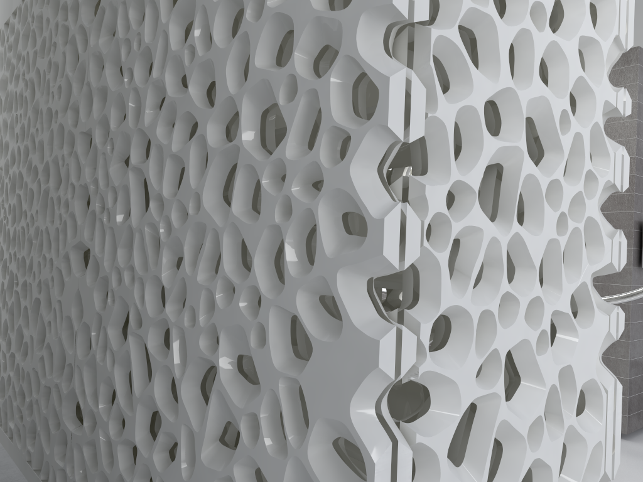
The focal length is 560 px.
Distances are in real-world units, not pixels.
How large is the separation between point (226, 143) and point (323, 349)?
787mm

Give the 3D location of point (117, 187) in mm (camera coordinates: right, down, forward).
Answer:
(-864, -225, 2362)

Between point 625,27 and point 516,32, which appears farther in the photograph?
point 625,27

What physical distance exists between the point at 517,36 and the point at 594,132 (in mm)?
517

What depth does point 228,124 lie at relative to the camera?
1917 millimetres

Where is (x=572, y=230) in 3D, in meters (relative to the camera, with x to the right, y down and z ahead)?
(0.79, -0.03, 1.75)

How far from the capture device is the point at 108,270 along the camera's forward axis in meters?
2.42

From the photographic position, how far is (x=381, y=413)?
132 cm

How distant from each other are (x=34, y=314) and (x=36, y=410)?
1.86 ft

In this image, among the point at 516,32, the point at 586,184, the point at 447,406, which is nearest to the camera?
the point at 447,406

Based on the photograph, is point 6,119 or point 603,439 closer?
point 603,439

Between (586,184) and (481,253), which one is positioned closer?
(481,253)

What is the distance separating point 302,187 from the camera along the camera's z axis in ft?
4.71

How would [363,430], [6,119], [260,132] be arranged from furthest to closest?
[6,119] → [260,132] → [363,430]

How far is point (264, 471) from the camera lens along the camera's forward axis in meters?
1.47

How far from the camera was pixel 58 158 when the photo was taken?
306 cm

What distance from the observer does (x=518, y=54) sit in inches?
62.1

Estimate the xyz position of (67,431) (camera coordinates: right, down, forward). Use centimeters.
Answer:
(-126, 94, 275)

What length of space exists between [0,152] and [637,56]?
484 cm

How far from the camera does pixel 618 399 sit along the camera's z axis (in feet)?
6.43

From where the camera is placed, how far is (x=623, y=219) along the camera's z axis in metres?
4.06

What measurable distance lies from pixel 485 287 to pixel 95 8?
260 centimetres

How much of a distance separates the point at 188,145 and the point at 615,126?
350 cm
